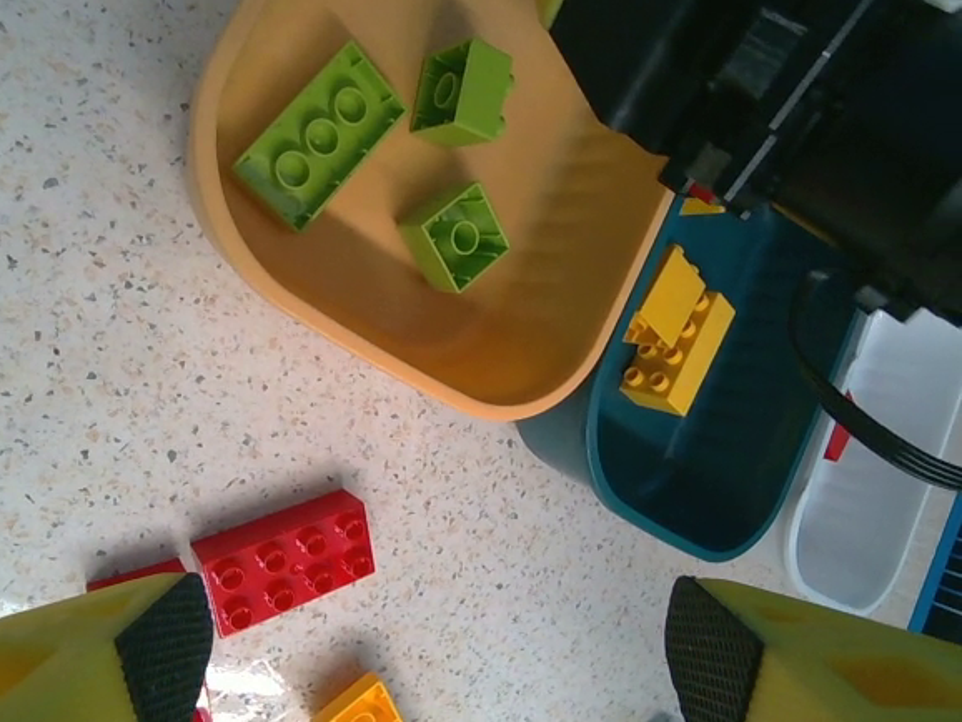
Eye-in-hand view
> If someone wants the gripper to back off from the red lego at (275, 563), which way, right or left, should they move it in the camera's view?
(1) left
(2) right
2
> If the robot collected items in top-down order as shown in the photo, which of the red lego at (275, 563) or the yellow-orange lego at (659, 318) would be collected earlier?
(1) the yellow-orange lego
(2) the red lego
1
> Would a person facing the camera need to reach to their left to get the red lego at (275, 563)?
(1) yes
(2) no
2
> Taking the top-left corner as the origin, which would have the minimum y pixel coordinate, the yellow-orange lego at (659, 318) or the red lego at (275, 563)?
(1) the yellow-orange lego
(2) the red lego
1
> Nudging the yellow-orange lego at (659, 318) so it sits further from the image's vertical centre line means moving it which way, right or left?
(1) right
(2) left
1
